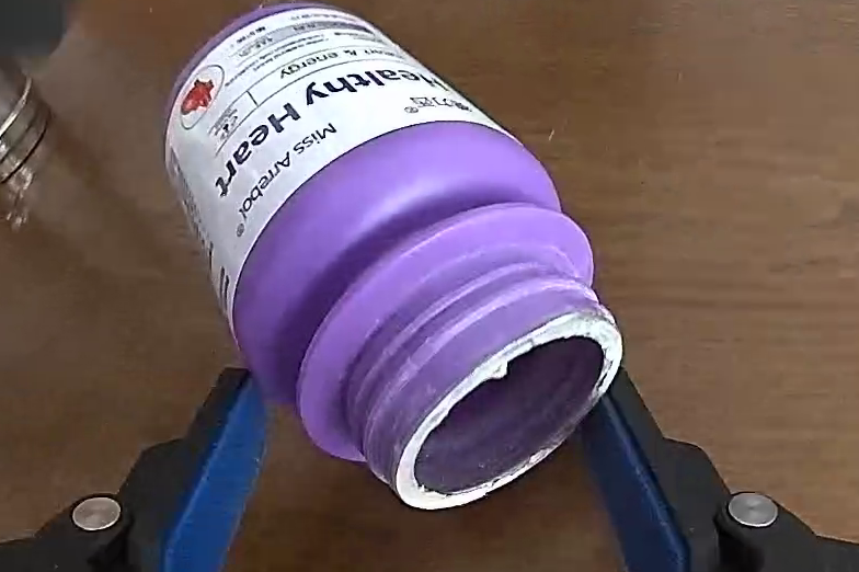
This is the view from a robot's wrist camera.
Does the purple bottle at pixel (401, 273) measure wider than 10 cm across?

no

